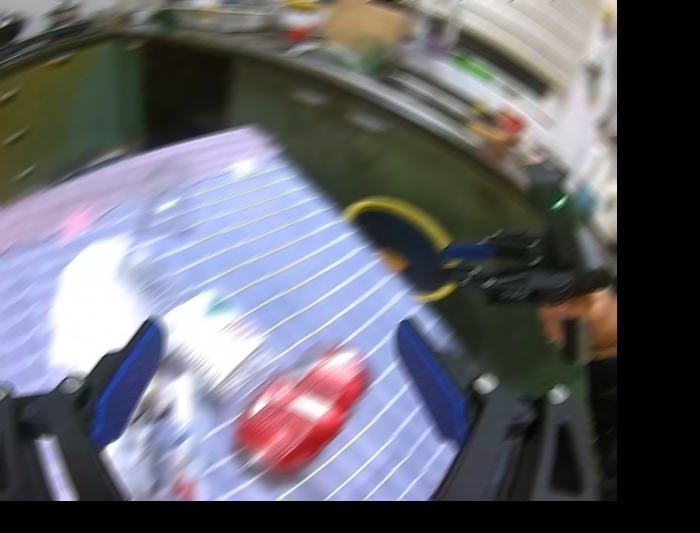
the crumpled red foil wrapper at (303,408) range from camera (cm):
19
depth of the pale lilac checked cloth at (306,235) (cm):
38
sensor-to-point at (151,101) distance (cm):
112
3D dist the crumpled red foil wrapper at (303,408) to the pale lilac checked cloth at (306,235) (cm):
24
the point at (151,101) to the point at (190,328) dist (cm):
135
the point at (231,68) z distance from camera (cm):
82
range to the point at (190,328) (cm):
20
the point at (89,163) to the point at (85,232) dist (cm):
150
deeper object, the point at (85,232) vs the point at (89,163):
point at (89,163)
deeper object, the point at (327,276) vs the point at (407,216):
point at (407,216)
